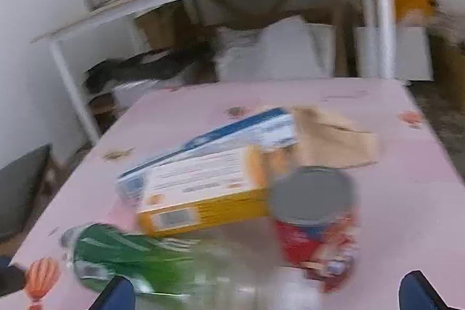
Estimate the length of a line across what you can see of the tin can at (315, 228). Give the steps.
Actual size ≈ 8.8 cm
Endpoints: (309, 166), (320, 280)
Size in pixels = √((320 − 309)² + (280 − 166)²) = 115 px
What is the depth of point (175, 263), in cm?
23.4
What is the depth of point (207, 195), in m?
0.267
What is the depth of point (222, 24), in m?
1.710
